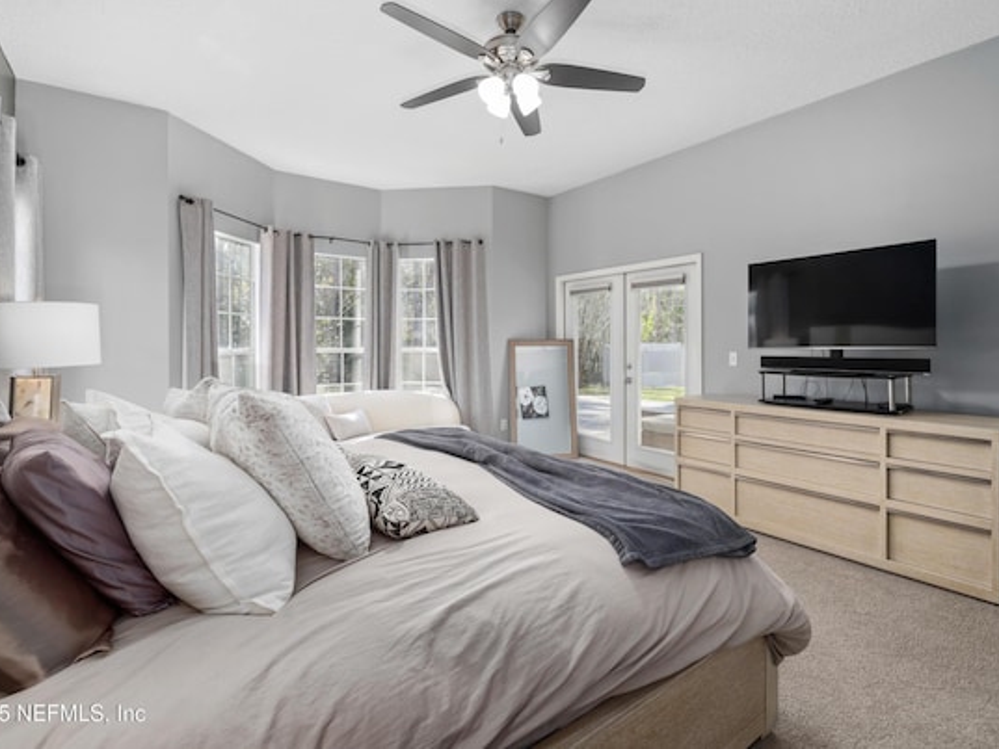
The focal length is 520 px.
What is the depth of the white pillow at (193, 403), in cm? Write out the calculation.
Opposite edges: (169, 391), (220, 390)
True span ≈ 21.5 cm
Span in the image = √((220 - 169)² + (391 - 390)²) = 51 px
Depth = focal length × true span / span in the image = 520 × 21.5 / 51 = 219.2 cm
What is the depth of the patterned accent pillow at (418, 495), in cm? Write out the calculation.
Opposite edges: (347, 455), (478, 518)
True span ≈ 42.7 cm
Span in the image = √((478 - 347)² + (518 - 455)²) = 145 px
Depth = focal length × true span / span in the image = 520 × 42.7 / 145 = 153.1 cm
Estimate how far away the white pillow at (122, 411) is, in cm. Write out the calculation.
Opposite edges: (85, 399), (151, 424)
True span ≈ 20.8 cm
Span in the image = √((151 - 85)² + (424 - 399)²) = 71 px
Depth = focal length × true span / span in the image = 520 × 20.8 / 71 = 152.3 cm
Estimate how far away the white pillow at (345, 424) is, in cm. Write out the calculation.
Opposite edges: (328, 428), (369, 421)
True span ≈ 31.9 cm
Span in the image = √((369 - 328)² + (428 - 421)²) = 42 px
Depth = focal length × true span / span in the image = 520 × 31.9 / 42 = 395.0 cm
